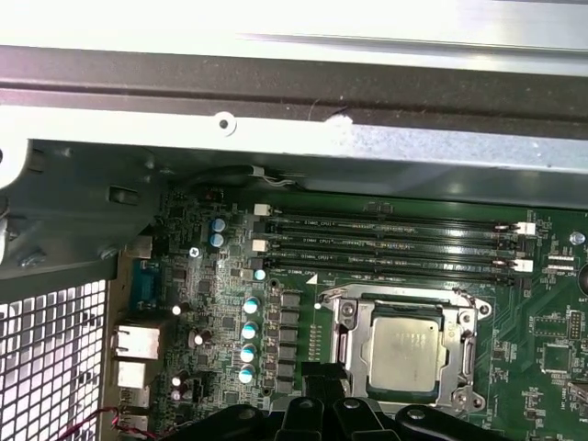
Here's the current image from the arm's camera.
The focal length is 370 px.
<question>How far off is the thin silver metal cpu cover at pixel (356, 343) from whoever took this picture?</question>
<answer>21.1 cm</answer>
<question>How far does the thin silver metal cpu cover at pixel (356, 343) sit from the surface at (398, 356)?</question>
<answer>2.5 cm</answer>
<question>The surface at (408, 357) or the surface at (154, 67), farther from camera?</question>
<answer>the surface at (408, 357)</answer>
